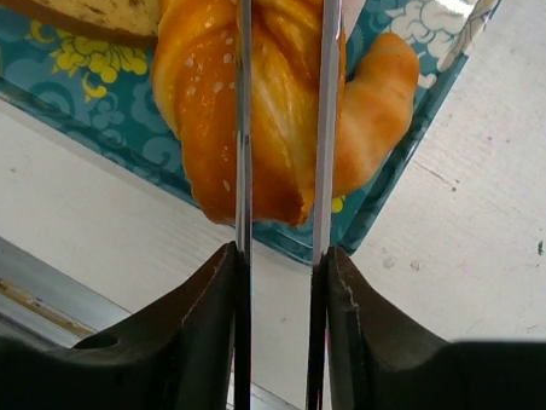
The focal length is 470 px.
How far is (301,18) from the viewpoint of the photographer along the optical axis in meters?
0.14

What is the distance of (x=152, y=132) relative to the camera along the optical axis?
26.0 cm

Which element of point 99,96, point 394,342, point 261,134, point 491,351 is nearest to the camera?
point 491,351

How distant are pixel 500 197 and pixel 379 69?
0.345ft

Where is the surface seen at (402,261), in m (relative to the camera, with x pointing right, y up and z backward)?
(0.074, -0.032, -0.265)

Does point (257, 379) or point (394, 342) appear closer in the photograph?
point (394, 342)

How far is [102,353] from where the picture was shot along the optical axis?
0.07 metres

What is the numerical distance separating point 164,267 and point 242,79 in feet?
0.51

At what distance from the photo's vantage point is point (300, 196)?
0.477 ft

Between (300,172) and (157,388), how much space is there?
0.09m

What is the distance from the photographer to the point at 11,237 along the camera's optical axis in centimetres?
27.2

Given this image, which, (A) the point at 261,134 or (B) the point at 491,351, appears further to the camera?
(A) the point at 261,134

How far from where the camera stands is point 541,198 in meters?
0.26

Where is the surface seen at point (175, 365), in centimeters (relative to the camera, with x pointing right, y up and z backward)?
(-1.4, -2.3, -6.7)

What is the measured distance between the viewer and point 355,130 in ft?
0.71

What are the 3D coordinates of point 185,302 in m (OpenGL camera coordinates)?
(-0.018, -0.020, -0.099)

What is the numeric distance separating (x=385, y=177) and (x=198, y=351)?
0.19 metres

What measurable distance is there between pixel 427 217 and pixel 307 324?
92 millimetres

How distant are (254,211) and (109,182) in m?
0.14

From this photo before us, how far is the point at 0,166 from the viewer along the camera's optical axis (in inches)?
10.56

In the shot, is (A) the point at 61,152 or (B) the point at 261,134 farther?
(A) the point at 61,152

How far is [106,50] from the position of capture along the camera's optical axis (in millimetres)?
257

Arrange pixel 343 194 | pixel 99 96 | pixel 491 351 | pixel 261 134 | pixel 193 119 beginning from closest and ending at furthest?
pixel 491 351
pixel 261 134
pixel 193 119
pixel 343 194
pixel 99 96
